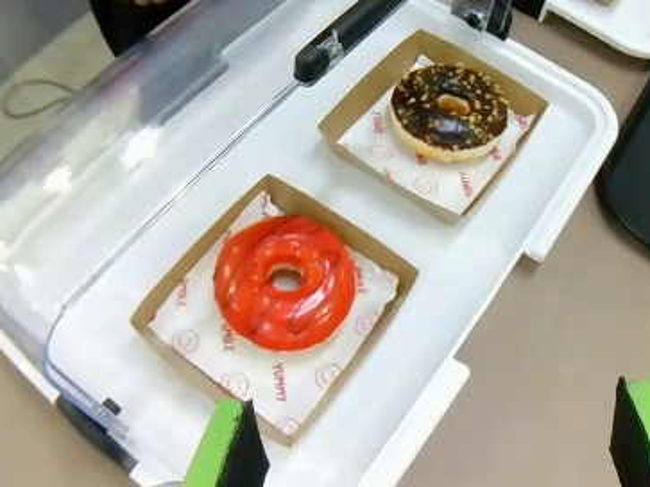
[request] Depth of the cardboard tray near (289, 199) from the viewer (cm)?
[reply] 45.1
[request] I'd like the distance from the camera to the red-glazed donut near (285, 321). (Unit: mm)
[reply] 392
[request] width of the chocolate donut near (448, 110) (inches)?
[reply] 3.6
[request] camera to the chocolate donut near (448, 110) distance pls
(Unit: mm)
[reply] 508
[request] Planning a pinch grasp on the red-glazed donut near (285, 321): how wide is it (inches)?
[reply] 3.5
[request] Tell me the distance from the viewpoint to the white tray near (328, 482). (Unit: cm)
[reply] 37.0
